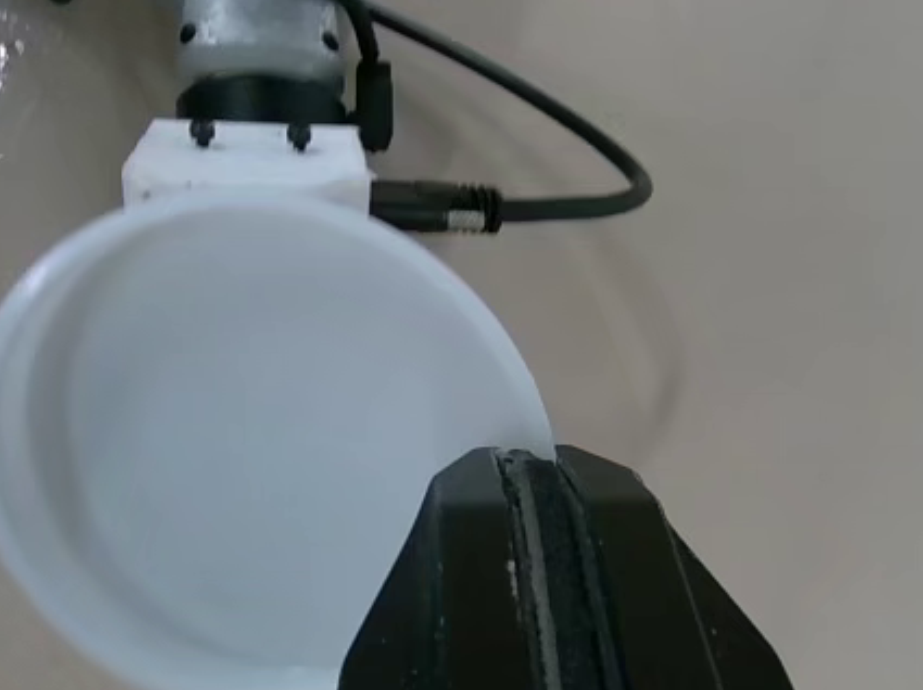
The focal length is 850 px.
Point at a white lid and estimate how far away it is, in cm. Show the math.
Position in the image: (233, 476)
Opposite edges: (65, 638), (395, 232)
Size in the image = √((395 − 65)² + (638 − 232)²) = 523 px
True size ≈ 6.1 cm
Distance from the camera = focal length × true size ÷ size in the image = 850 × 6.1 ÷ 523 = 9.9 cm
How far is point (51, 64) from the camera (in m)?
0.278
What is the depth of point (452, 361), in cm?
10.0
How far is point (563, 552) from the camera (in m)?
0.070
